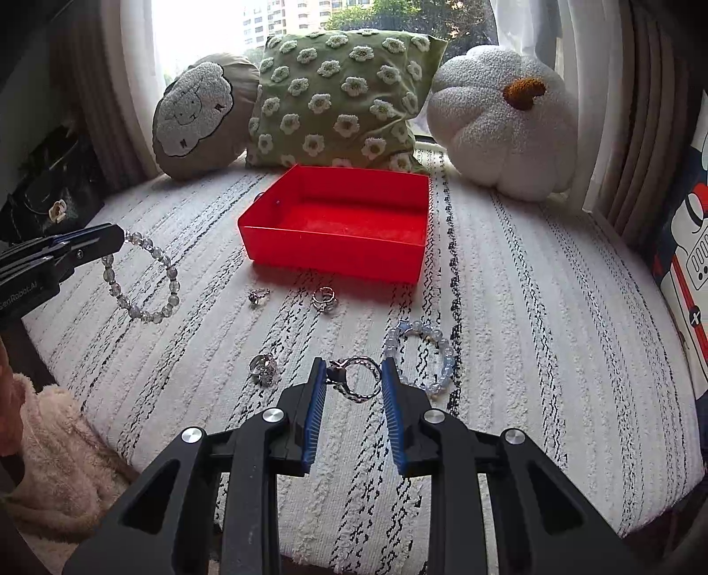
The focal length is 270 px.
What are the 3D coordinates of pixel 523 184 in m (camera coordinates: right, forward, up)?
(0.305, 0.386, 0.196)

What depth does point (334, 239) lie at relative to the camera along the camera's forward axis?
258mm

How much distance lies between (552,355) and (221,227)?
0.468m

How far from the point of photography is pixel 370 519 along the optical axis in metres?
0.136

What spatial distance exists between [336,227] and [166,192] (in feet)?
1.661

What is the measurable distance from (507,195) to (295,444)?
53.4 cm

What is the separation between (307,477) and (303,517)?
0.105ft

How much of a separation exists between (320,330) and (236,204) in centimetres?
31.9

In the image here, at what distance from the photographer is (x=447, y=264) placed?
0.304m

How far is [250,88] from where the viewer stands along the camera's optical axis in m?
0.479

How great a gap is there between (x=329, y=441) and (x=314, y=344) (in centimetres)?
8.8

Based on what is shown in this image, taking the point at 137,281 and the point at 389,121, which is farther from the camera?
the point at 389,121

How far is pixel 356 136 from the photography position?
44.2 cm

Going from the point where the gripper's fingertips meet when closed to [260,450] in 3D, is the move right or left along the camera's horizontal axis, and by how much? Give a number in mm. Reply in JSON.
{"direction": "left", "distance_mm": 26}

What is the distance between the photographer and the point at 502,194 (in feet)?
1.444

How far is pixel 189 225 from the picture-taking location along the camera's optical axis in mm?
399

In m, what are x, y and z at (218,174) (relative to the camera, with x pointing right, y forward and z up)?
(-0.326, 0.559, 0.292)

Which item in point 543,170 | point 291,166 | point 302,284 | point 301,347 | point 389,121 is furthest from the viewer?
point 291,166

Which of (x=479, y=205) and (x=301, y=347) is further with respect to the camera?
(x=479, y=205)

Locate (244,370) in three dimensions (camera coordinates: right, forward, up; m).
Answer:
(-0.094, 0.219, -0.067)

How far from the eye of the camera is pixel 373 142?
43.4 cm

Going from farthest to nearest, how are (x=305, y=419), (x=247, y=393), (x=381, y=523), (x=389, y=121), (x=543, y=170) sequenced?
1. (x=389, y=121)
2. (x=543, y=170)
3. (x=247, y=393)
4. (x=381, y=523)
5. (x=305, y=419)

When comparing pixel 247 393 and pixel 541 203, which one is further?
pixel 541 203

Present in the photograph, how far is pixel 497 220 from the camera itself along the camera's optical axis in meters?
0.374

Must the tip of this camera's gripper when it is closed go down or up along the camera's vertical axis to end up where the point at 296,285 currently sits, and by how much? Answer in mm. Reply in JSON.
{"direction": "up", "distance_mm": 46}

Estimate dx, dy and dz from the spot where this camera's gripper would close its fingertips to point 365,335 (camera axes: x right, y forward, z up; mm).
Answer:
(10, 113, 0)

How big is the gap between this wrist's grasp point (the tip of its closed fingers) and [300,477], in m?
0.104
